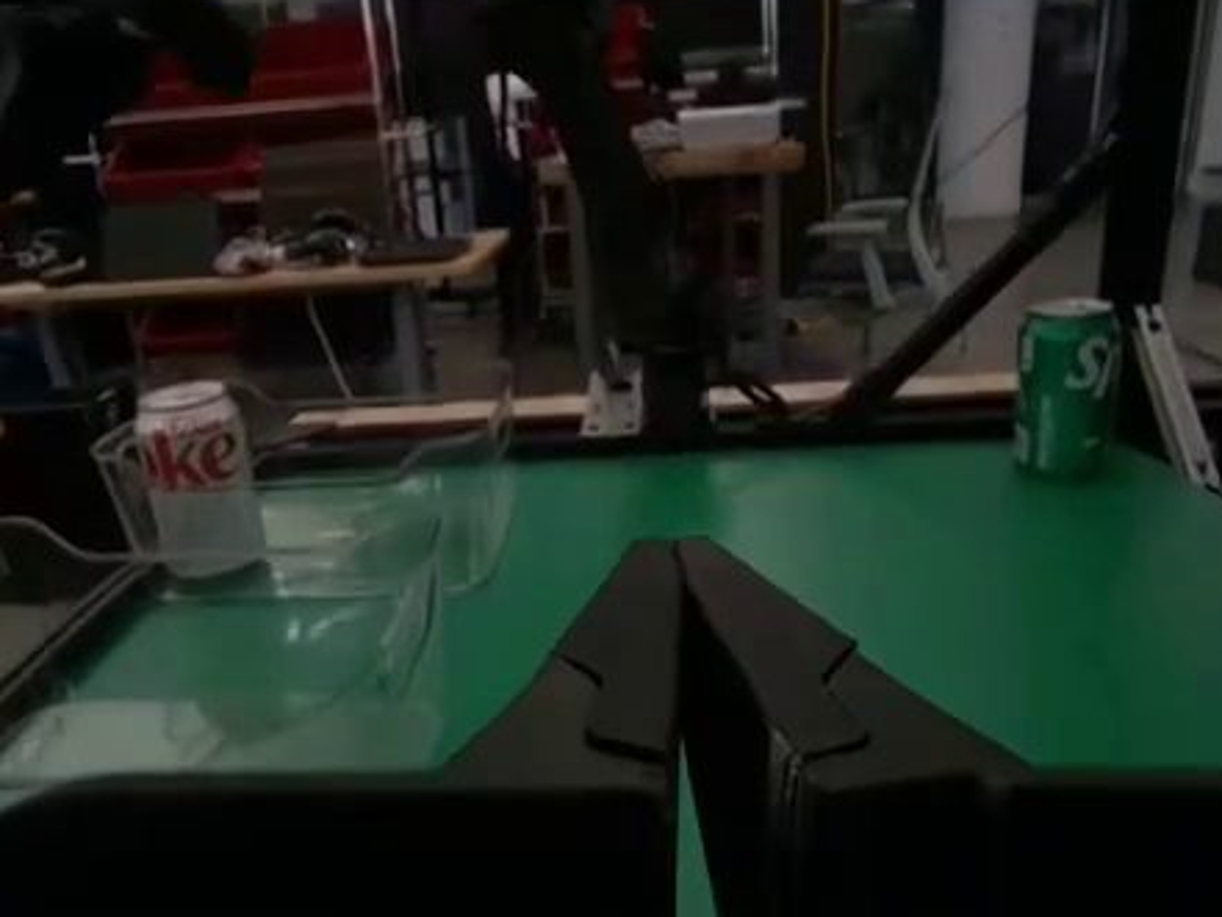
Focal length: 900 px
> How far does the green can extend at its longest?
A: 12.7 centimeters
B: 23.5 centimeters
A
